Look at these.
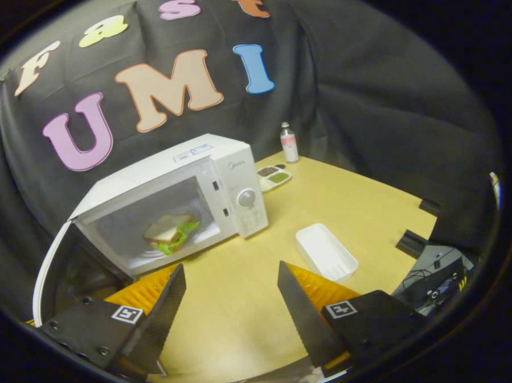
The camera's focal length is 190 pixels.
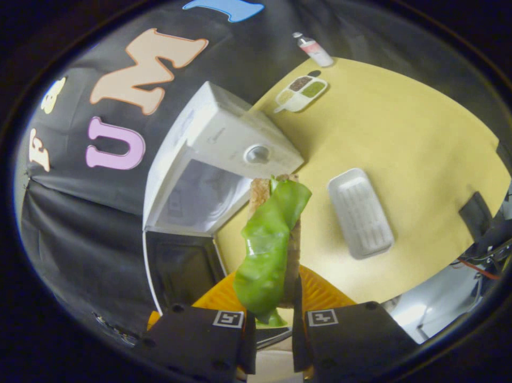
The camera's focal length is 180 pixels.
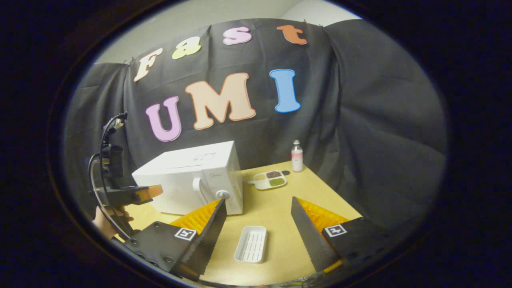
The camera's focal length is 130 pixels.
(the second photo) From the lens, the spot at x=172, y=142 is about 344 mm away.
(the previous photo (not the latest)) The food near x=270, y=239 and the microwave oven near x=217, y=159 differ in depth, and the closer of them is the food.
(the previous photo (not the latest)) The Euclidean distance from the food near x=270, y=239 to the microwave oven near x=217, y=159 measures 226 mm.
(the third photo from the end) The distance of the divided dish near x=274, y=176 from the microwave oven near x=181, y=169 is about 434 mm.
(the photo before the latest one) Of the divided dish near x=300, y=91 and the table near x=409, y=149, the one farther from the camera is the divided dish.
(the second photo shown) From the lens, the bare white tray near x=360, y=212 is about 247 mm away.
